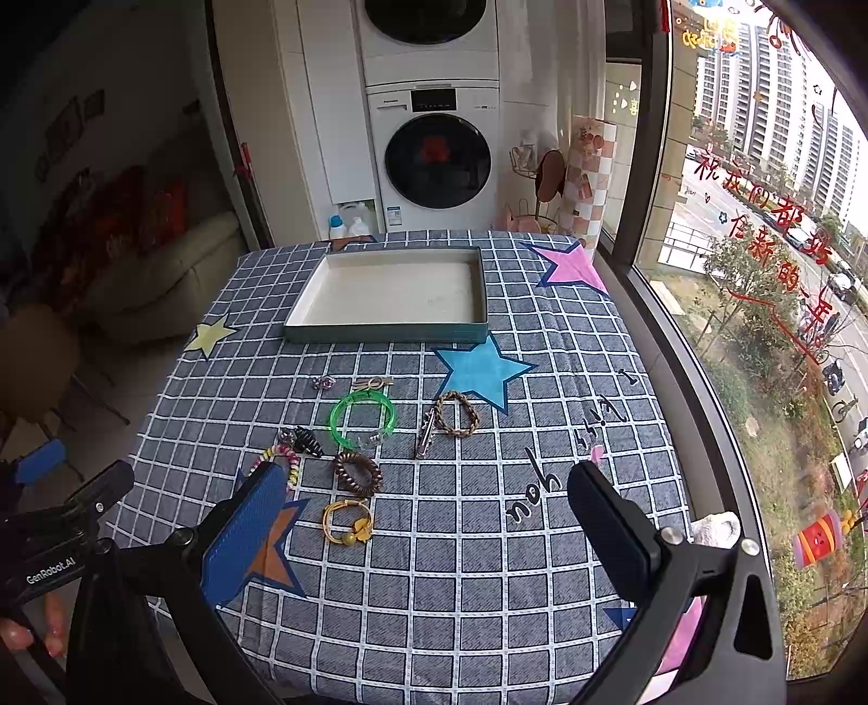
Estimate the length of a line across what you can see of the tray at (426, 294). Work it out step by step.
Real span ≈ 30.5 cm
Opposite edges: (299, 294), (485, 294)
Span in pixels = 485 − 299 = 186 px
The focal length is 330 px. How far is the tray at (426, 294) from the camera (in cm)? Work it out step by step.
Depth = focal length × real span / span in pixels = 330 × 30.5 / 186 = 54.1 cm
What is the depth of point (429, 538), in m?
0.290
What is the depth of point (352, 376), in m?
0.429
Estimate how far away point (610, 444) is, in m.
0.334
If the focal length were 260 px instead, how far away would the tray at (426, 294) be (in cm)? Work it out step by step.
Depth = focal length × real span / span in pixels = 260 × 30.5 / 186 = 42.6 cm
